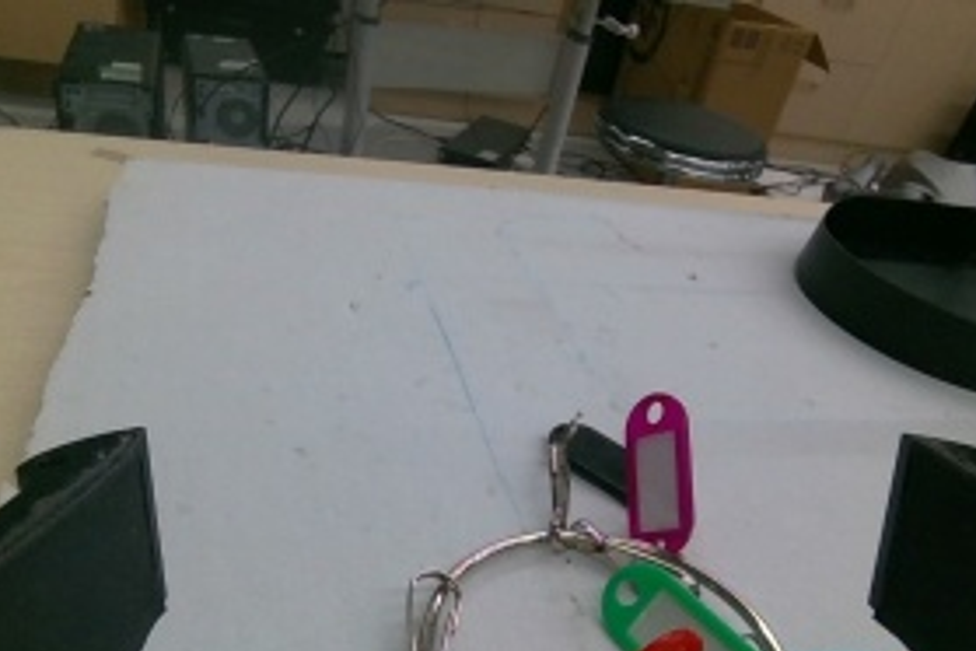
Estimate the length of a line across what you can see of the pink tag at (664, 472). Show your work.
True span ≈ 1.9 cm
Endpoints: (627, 472), (690, 472)
Apparent span = 690 - 627 = 63 px
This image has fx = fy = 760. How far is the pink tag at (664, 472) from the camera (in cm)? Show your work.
Distance = focal length * true span / apparent span = 760 * 1.9 / 63 = 22.9 cm
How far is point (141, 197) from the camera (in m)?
0.345
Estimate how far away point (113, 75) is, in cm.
134.2
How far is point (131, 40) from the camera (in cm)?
152.2
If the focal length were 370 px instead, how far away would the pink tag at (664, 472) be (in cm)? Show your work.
Distance = focal length * true span / apparent span = 370 * 1.9 / 63 = 11.2 cm
